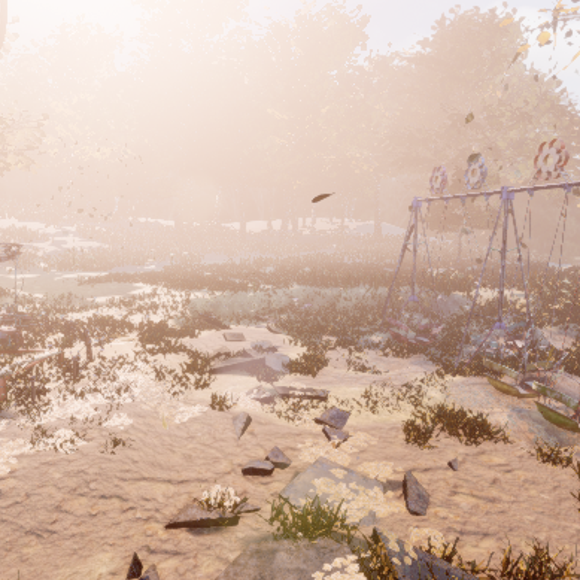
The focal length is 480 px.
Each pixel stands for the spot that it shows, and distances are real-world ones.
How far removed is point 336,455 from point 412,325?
1389cm

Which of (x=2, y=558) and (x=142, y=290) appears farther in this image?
(x=142, y=290)

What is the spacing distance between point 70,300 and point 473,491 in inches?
912

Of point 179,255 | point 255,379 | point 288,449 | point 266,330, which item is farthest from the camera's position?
point 179,255

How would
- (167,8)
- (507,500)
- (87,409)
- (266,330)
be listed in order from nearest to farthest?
(507,500)
(87,409)
(266,330)
(167,8)

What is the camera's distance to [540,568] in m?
7.27

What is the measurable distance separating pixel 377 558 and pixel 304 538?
3.60ft

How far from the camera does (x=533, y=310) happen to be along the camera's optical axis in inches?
1064

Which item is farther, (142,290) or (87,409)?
(142,290)

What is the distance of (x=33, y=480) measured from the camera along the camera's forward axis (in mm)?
8322

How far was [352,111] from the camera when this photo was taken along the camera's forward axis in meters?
72.1

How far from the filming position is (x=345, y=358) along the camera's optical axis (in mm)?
18820

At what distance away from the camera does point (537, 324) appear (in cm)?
2386

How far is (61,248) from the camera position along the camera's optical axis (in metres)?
48.3

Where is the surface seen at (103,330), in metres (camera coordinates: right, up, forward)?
(-8.12, -1.74, 19.78)

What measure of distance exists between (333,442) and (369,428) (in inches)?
57.2

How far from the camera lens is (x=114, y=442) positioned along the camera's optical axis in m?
9.67

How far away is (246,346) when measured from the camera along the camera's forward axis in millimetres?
19804

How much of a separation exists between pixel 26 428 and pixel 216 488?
4.89 meters

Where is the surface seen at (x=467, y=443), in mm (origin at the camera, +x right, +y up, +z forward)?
(3945, -3493, 11717)

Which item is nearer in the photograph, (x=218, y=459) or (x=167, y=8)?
(x=218, y=459)

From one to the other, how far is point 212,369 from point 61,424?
19.0 feet

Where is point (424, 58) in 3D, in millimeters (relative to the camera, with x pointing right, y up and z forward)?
(14775, 26244, 56104)
